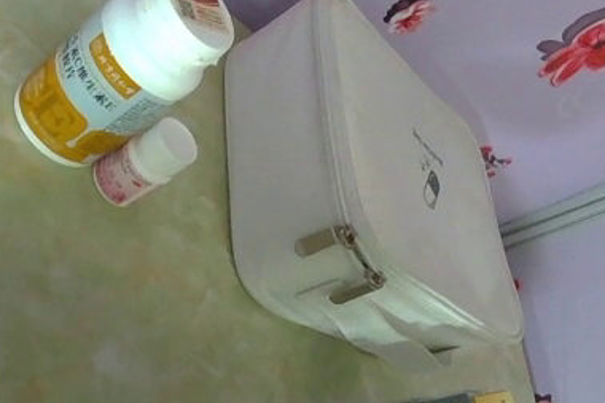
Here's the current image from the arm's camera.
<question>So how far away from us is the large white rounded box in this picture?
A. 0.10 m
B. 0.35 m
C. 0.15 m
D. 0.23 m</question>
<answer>B. 0.35 m</answer>
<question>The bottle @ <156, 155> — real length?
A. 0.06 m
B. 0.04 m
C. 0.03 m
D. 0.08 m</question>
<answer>A. 0.06 m</answer>
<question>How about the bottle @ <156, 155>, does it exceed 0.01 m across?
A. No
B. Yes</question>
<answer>B. Yes</answer>
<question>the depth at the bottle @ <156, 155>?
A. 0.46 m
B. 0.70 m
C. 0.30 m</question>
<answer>C. 0.30 m</answer>
